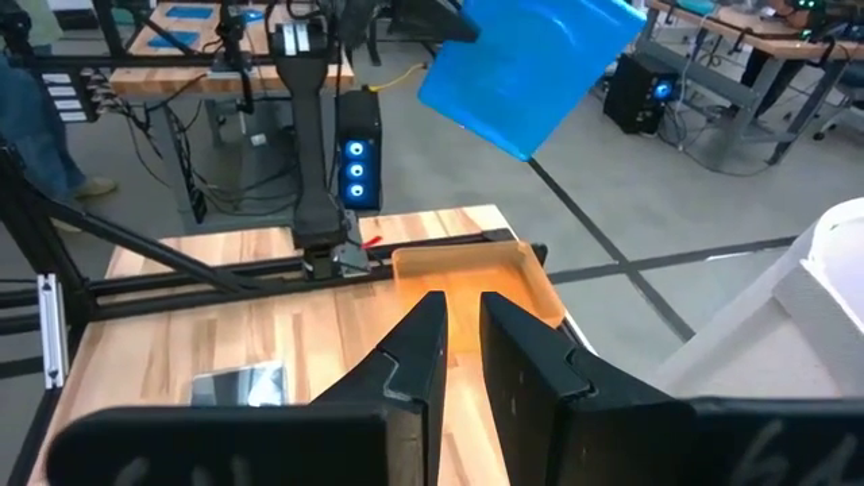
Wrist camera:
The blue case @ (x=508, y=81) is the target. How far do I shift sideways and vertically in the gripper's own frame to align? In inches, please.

Move the gripper 2.5 in to the right and 1.9 in up.

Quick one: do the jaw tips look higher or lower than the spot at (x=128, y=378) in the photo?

The jaw tips are higher in the photo.

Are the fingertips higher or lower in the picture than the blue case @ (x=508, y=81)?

In the picture, the fingertips appear lower than the blue case @ (x=508, y=81).

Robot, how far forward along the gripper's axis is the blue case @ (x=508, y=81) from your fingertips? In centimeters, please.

I'd say 34.4 cm.

